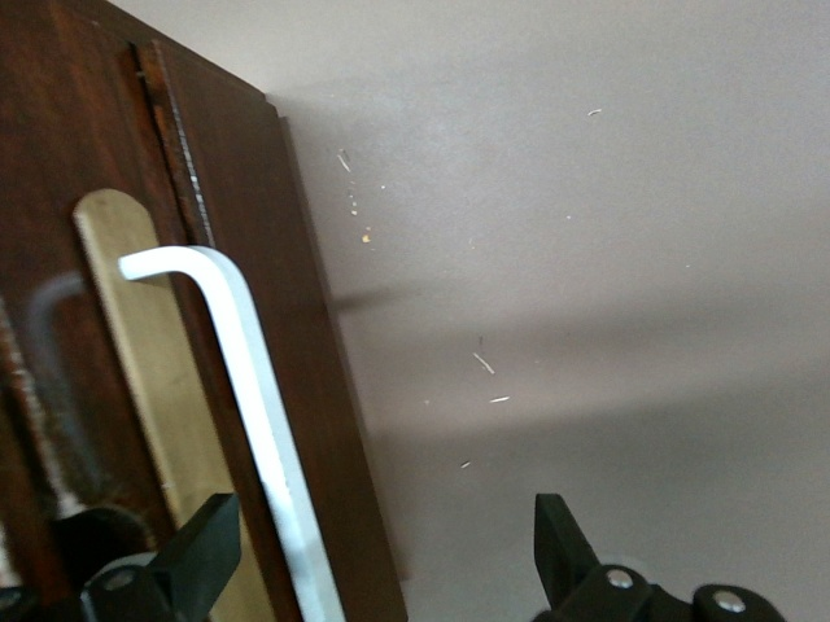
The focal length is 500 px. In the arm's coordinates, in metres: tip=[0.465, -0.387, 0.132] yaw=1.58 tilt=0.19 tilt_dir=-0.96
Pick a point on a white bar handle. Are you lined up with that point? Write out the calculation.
White bar handle: at (223, 285)
Where the gripper would land: (439, 374)
Error right in the picture ≈ -0.046 m
Error up in the picture ≈ 0.073 m
Picture right, in the arm's axes = (cos(yaw), sin(yaw)) = (cos(1.58), sin(1.58)) = (-0.009, 1.000)
Picture up, in the arm's axes = (-sin(yaw), cos(yaw)) = (-1.000, -0.009)
Move = error right × picture right + error up × picture up = -0.046 × (-0.009, 1.000) + 0.073 × (-1.000, -0.009) = (-0.073, -0.047) m
Target = tip + move = (0.465, -0.387) + (-0.073, -0.047) = (0.392, -0.434) m
Length of the move = √((-0.073)² + (-0.047)²) = 0.087 m
Lined up (within 0.02 m)? 0.087 ≥ 0.02, so no
